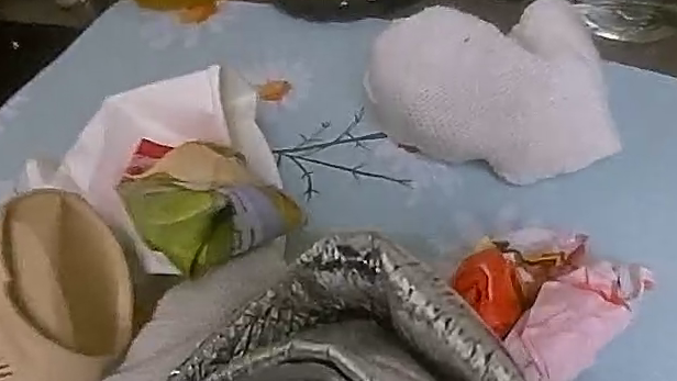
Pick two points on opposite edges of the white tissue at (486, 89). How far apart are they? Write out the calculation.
True size ≈ 5.9 cm
Opposite edges: (467, 12), (509, 181)
Size in pixels = √((509 - 467)² + (181 - 12)²) = 174 px
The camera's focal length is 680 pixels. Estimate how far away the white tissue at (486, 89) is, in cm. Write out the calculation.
Distance = focal length · true size / size in pixels = 680 · 5.9 / 174 = 23.1 cm
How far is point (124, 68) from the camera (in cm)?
34.5
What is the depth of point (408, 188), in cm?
24.5
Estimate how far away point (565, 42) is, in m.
0.20
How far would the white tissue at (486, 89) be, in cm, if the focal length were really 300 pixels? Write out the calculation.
Distance = focal length · true size / size in pixels = 300 · 5.9 / 174 = 10.2 cm
